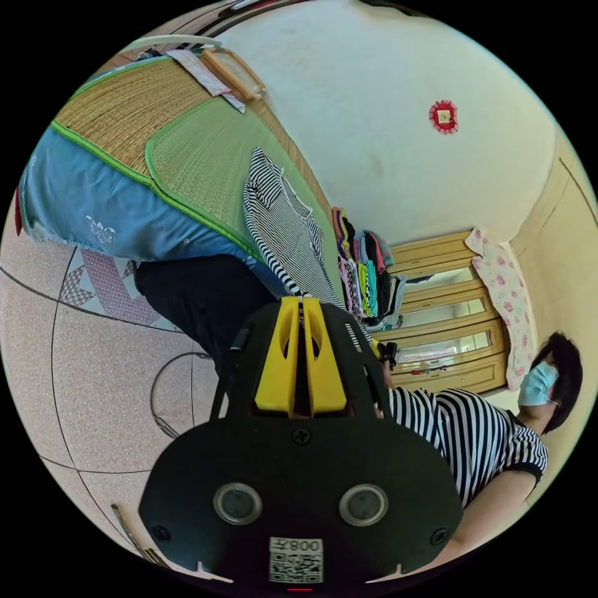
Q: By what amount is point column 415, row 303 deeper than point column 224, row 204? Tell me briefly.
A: 1.36 m.
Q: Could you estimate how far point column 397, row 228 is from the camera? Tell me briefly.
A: That's 1.67 m.
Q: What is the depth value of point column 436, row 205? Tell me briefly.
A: Roughly 1.26 m from the viewpoint.
